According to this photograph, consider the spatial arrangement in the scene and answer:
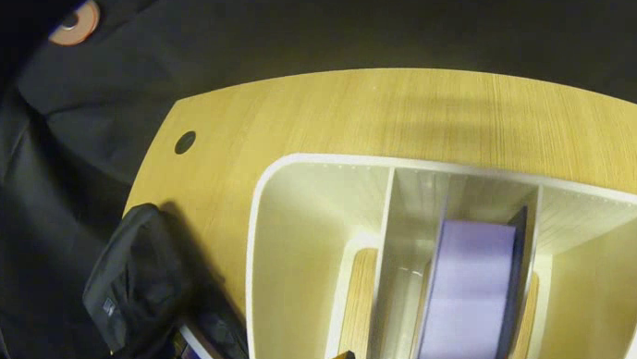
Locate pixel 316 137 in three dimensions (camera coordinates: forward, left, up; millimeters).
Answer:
(435, 5, 70)

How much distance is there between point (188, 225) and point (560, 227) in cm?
50.1

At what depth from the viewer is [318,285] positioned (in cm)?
28.9

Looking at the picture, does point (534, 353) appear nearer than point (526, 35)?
Yes

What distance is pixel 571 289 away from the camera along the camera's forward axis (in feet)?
0.559

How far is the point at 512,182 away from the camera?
0.132 metres

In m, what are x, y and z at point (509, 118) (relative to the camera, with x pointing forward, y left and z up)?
(0.327, -0.240, 0.105)

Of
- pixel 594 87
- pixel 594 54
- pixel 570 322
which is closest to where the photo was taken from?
pixel 570 322

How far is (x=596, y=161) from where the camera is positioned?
25.4 centimetres

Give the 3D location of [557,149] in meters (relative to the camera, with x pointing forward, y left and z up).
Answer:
(0.283, -0.289, 0.061)

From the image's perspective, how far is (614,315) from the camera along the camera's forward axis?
0.312 feet

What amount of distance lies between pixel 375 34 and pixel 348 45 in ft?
0.173

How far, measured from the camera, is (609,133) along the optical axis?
26.0cm

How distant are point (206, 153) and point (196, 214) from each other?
5.15 inches

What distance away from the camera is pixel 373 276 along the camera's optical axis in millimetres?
310

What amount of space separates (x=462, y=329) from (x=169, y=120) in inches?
29.47

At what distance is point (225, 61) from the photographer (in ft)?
1.576

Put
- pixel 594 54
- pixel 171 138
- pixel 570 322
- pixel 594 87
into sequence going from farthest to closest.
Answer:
pixel 171 138
pixel 594 87
pixel 594 54
pixel 570 322

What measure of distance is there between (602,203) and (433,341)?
132 mm

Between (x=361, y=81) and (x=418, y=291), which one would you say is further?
(x=361, y=81)

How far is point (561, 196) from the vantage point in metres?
0.124

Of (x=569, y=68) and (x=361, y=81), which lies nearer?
(x=569, y=68)

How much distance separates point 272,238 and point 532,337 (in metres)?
0.277
